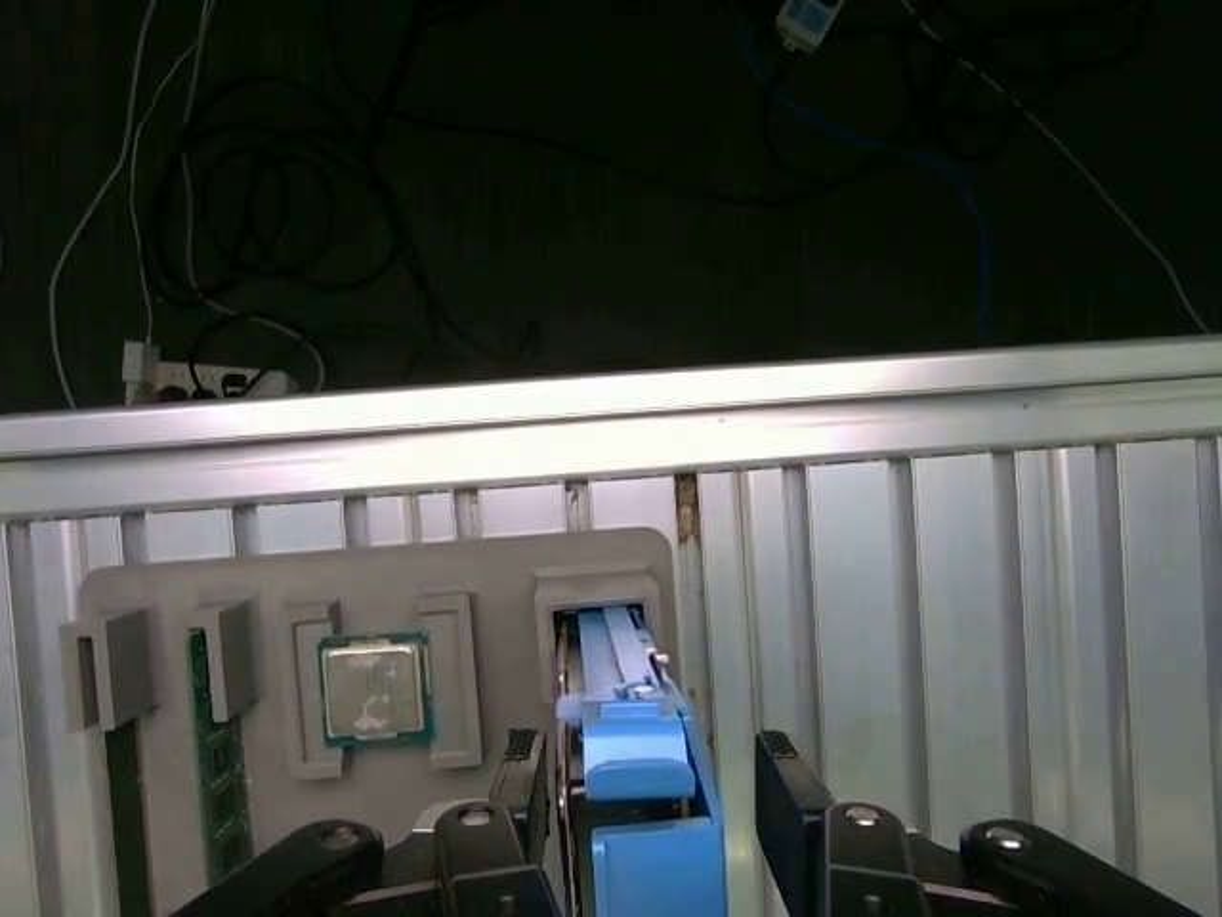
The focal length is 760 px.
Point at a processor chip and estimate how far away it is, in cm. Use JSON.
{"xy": [375, 686], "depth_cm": 25.1}
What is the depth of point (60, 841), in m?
0.269
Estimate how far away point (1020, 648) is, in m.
0.282
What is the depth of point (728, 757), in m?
0.278
